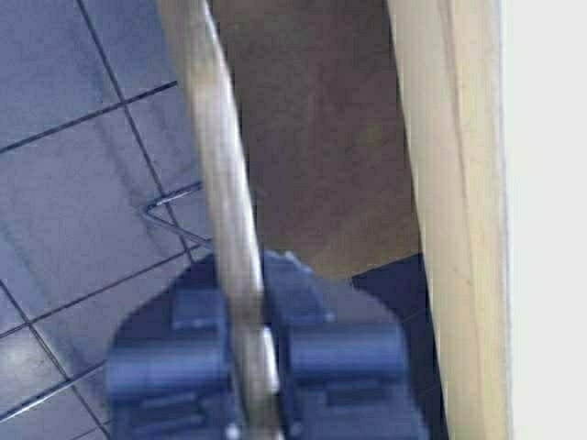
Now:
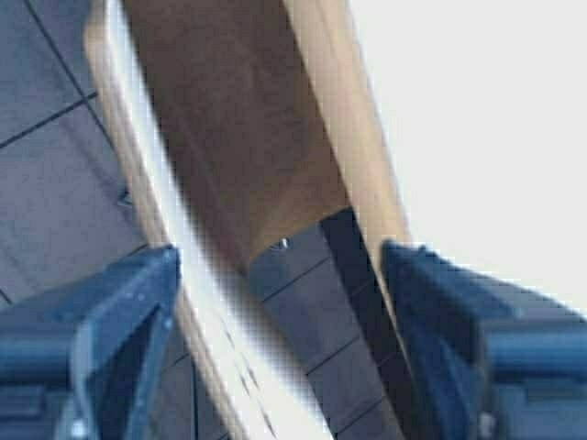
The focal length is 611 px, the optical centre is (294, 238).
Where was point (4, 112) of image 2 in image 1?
[36, 106]
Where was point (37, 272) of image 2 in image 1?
[47, 277]
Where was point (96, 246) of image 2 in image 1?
[113, 256]
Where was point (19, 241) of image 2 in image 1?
[33, 243]
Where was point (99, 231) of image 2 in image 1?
[119, 241]
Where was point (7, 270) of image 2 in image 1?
[17, 272]
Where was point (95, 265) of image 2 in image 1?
[110, 276]
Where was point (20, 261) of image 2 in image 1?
[31, 264]
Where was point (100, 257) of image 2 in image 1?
[116, 268]
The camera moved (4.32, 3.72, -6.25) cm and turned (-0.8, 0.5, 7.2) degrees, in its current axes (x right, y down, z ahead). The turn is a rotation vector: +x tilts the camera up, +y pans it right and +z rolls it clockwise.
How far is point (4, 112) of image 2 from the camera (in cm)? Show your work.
Match in image 1: (36, 106)
Lens distortion: small
Without the rotation = (36, 106) rotated by (0.8, -0.5, -7.2) degrees = (14, 131)
Parallax in y = 131 - 112 = 19 px
Pixels from centre = 131 - 238 = -107 px
Depth = (focal length × move down - pixels from centre × move ahead) / parallax = (611 × 3.72 - (-107) × (-6.25)) / 19 = (2272.92 - 668.75) / 19 = 1604.17 / 19 = 84.4 cm
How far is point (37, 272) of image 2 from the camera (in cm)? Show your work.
Match in image 1: (47, 277)
Lens distortion: small
Without the rotation = (47, 277) rotated by (0.8, -0.5, -7.2) degrees = (47, 300)
Parallax in y = 300 - 272 = 28 px
Pixels from centre = 300 - 238 = 62 px
Depth = (focal length × move down - pixels from centre × move ahead) / parallax = (611 × 3.72 - 62 × (-6.25)) / 28 = (2272.92 - (-387.5)) / 28 = 2660.42 / 28 = 95.0 cm
